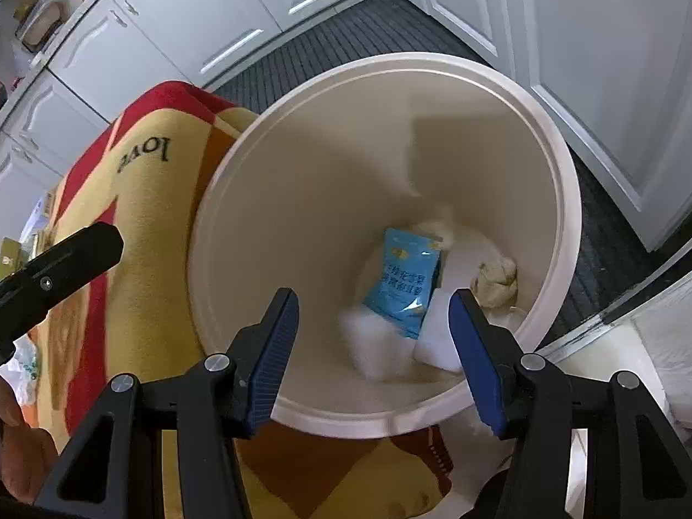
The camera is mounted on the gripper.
Tell me the width of the blue packet at 400,298 in the real world.
It measures about 0.064m.
Need to know the nearer one: the cream round bin at 381,140 or the blue packet at 400,298.
The cream round bin is nearer the lens.
Need the blue packet at 400,298's length.
Around 0.112m long.
